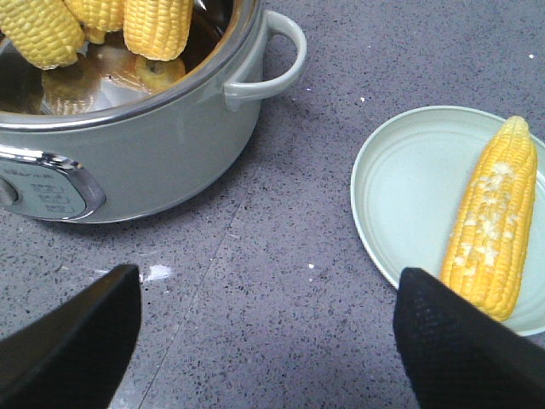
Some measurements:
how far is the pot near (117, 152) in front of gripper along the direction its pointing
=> 0.13 m in the pointing direction.
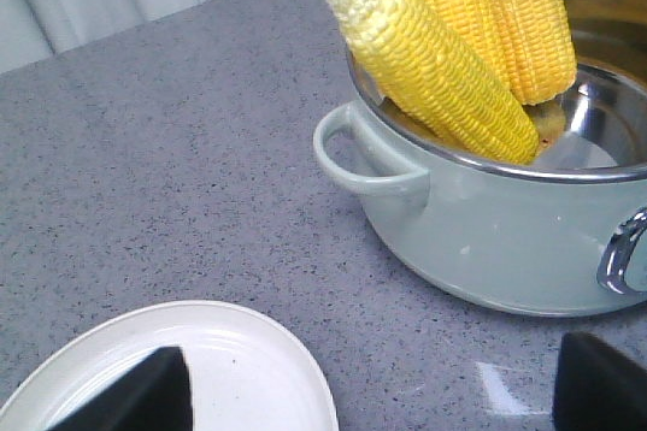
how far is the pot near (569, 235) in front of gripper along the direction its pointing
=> 0.16 m in the pointing direction.
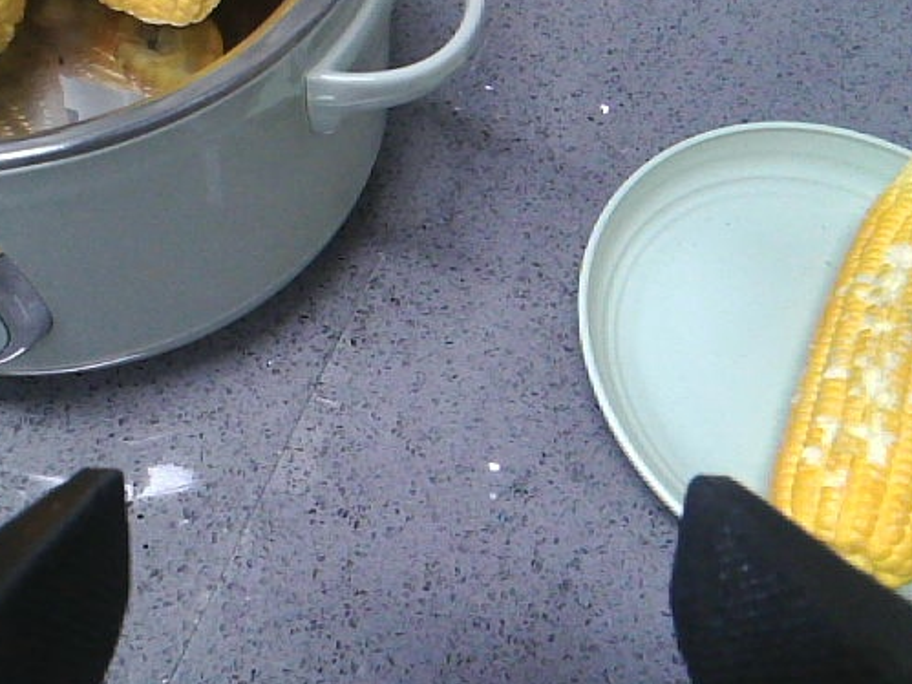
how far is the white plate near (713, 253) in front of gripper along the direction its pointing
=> 0.25 m in the pointing direction.
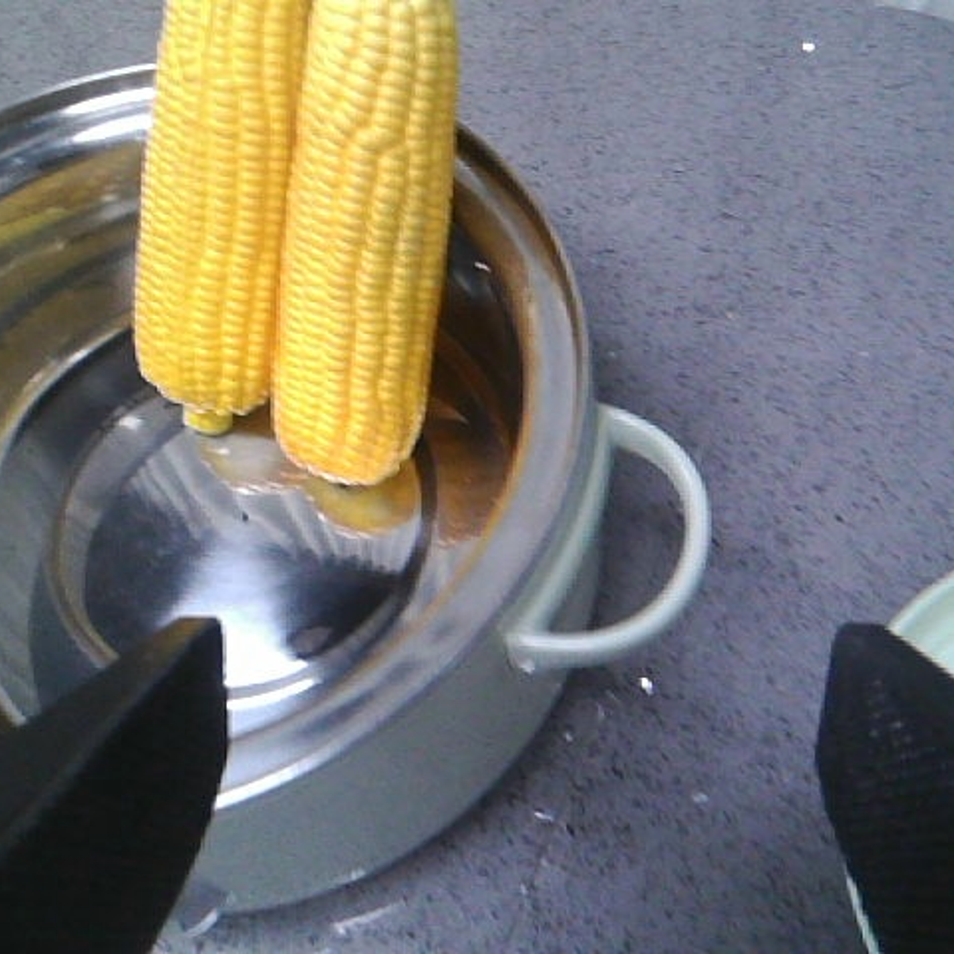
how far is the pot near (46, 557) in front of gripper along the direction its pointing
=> 0.21 m in the pointing direction.
